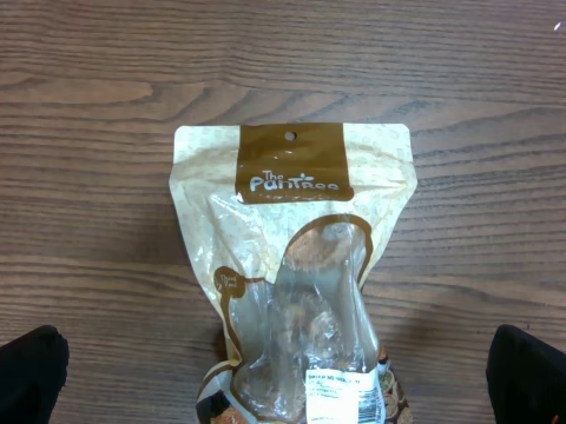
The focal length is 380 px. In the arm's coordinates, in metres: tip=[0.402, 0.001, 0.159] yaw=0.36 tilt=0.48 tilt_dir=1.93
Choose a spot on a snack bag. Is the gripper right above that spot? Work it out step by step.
Snack bag: pixel (293, 192)
Where the gripper would land: (266, 273)
Offset right in the picture ~ 0.015 m
Offset up in the picture ~ 0.049 m
Picture right, in the arm's axes = (cos(yaw), sin(yaw)) = (cos(0.36), sin(0.36)) = (0.936, 0.352)
Picture up, in the arm's axes = (-sin(yaw), cos(yaw)) = (-0.352, 0.936)
Move = offset right * picture right + offset up * picture up = 0.015 * (0.936, 0.352) + 0.049 * (-0.352, 0.936) = (-0.003, 0.051) m
New position = tip + move = (0.402, 0.001) + (-0.003, 0.051) = (0.399, 0.052) m
Distance to move = sqrt((-0.003)**2 + 0.051**2) = 0.051 m
Lined up (within 0.02 m)? 0.051 >= 0.02, so no
